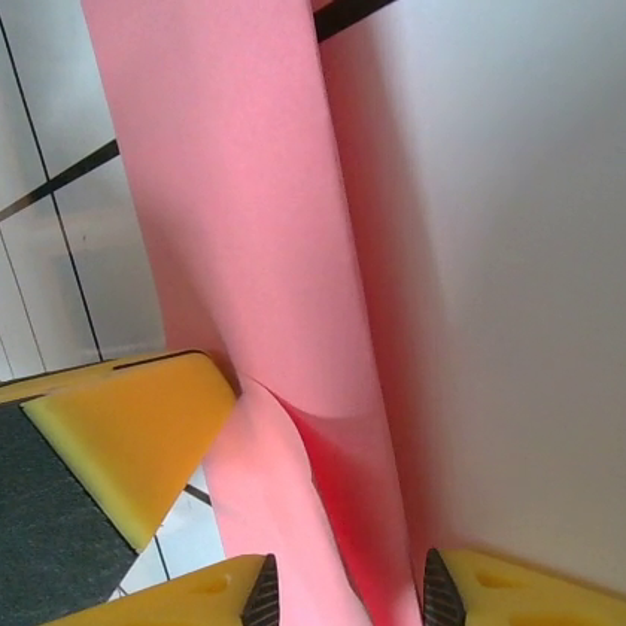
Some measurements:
How far left/right must the TCP travel to sit in line with the salmon-pink paper sheet near x=215, y=93, in millimeters? Positive means right. -24
how far do I still have to push forward to be even with the salmon-pink paper sheet near x=215, y=93
(Unit: millimeters) 46
